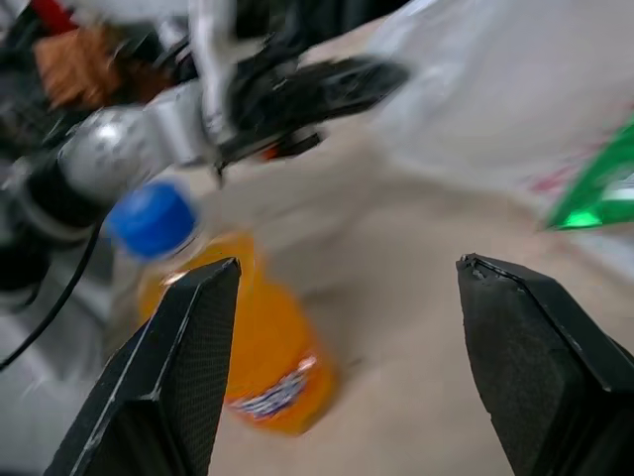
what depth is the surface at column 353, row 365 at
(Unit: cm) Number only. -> 21.9
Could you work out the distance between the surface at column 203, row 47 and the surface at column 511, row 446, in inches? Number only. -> 9.1
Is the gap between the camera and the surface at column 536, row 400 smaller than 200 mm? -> yes
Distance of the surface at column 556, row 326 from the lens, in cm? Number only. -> 6.4
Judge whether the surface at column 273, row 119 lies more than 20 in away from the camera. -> no
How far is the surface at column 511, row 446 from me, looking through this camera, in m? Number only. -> 0.072
